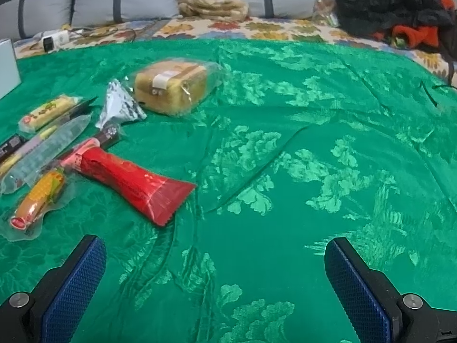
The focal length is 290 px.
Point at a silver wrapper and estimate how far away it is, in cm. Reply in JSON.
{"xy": [118, 107], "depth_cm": 32.8}
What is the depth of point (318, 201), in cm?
23.5
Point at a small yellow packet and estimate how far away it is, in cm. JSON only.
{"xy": [53, 111], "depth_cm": 36.0}
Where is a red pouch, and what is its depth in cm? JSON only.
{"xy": [140, 183], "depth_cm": 22.1}
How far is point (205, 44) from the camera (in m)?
0.614
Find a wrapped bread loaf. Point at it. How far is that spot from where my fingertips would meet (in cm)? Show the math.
Where the fingertips would meet: pixel (215, 238), depth: about 12.9 cm
Wrapped bread loaf: pixel (171, 85), depth: about 33.3 cm
Forward = object depth - fingertip depth = 33.3 - 12.9 = 20.4 cm
Right of the fingertips: about -5.0 cm
Down from the fingertips: about -12.1 cm
Distance = sqrt(forward^2 + right^2 + down^2) = sqrt(20.4^2 + (-5.0)^2 + (-12.1)^2) = 24.2 cm
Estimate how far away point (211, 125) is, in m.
0.334
